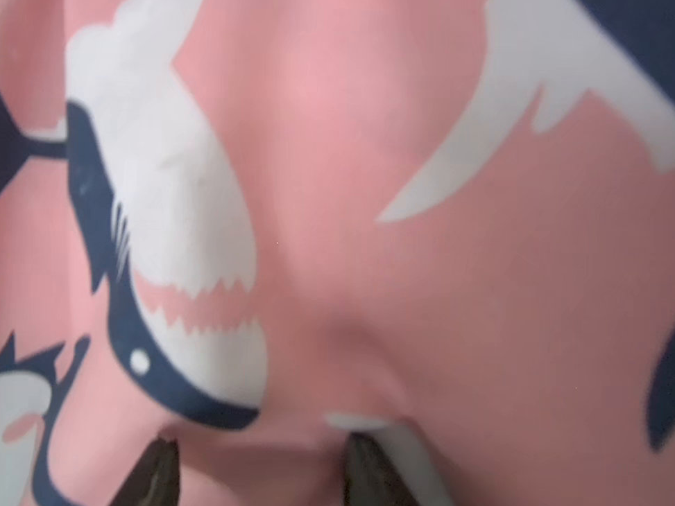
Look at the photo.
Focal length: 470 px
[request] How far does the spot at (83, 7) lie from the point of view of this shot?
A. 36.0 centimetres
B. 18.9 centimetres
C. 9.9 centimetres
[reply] C. 9.9 centimetres
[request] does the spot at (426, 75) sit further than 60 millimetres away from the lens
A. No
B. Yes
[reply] B. Yes
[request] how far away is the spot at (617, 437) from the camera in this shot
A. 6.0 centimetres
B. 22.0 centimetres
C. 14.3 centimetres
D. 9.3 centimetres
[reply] D. 9.3 centimetres
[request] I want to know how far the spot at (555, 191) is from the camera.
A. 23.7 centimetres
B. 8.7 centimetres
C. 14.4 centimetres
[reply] B. 8.7 centimetres
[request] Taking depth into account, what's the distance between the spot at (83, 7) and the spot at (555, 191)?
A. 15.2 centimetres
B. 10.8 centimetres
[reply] B. 10.8 centimetres
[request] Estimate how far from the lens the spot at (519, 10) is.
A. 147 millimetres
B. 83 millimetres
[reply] B. 83 millimetres
